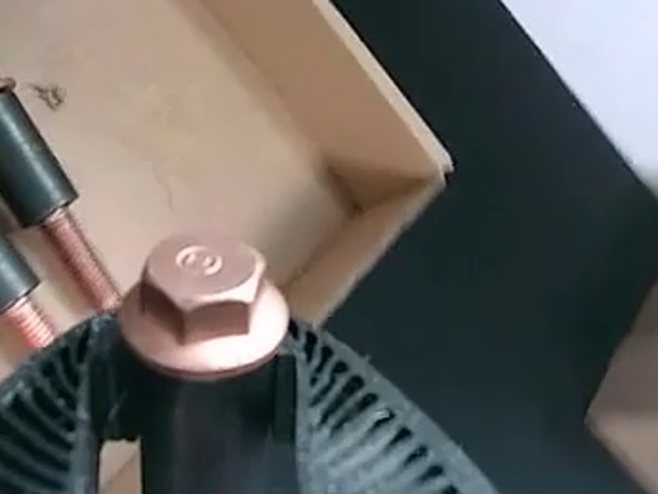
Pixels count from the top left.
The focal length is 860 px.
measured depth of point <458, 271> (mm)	340
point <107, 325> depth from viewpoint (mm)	120
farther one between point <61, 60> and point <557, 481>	point <557, 481>
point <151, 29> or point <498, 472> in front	point <151, 29>
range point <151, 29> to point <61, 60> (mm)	33
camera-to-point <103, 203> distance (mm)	255
